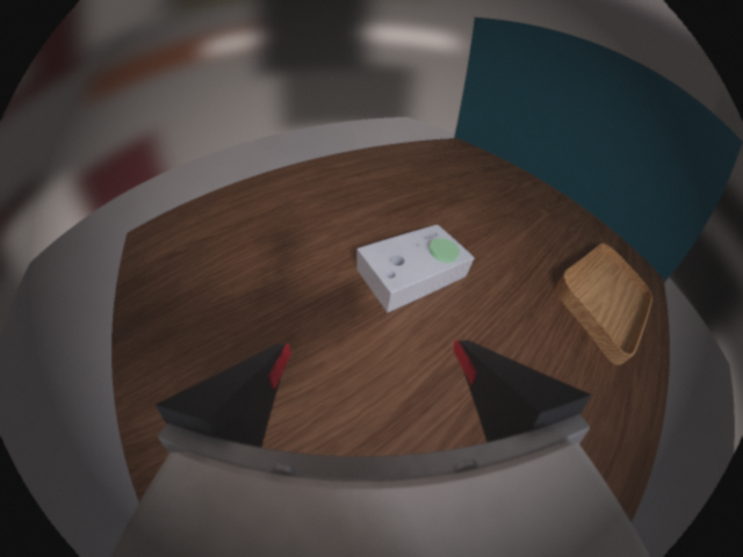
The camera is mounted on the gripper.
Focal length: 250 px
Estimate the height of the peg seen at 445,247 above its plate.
0.7 centimetres
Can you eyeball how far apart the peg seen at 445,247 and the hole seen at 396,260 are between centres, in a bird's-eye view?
6.2 centimetres
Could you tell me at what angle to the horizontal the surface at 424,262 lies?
0 degrees
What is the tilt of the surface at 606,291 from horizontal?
0 degrees
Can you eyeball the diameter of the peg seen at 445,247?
3.7 centimetres
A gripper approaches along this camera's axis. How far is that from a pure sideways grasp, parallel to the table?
47 degrees
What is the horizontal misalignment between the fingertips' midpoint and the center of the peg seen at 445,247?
20.1 centimetres
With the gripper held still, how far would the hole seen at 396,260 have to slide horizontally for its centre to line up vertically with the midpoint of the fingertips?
16.3 centimetres
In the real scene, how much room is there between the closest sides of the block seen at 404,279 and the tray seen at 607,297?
15.8 centimetres
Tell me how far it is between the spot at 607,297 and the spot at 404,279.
38.5 centimetres
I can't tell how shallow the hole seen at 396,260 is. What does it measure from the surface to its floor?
1.4 centimetres
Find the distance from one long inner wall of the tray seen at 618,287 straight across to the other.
16.7 centimetres
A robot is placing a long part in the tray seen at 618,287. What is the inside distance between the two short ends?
28.2 centimetres
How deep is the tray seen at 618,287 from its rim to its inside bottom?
2.1 centimetres
